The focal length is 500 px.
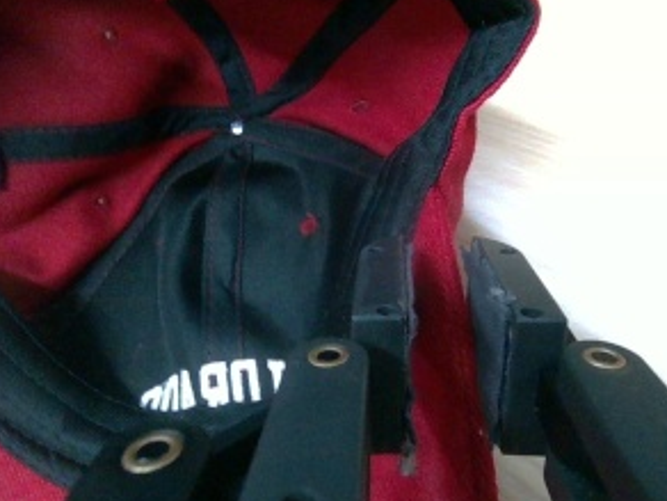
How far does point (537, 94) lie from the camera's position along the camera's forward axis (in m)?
0.204

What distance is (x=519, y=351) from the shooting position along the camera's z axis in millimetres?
73

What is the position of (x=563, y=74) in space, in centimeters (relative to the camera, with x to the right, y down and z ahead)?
(9.9, -7.6, 20.5)

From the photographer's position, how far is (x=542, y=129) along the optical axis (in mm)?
194

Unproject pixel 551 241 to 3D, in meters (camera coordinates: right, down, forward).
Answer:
(0.078, -0.003, 0.170)

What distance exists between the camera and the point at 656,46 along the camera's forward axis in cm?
19.9

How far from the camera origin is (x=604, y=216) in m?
0.169

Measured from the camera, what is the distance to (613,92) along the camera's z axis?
0.194 m

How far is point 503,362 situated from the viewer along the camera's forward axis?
75 mm

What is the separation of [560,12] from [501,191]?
107 mm

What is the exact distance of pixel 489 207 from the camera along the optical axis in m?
0.184

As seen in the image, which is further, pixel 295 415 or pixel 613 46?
pixel 613 46

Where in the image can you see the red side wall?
[435, 316]

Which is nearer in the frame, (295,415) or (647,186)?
(295,415)

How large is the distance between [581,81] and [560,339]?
171mm

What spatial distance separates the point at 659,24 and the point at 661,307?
137mm

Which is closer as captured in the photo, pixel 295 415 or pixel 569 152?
pixel 295 415

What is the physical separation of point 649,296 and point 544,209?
4.7 centimetres
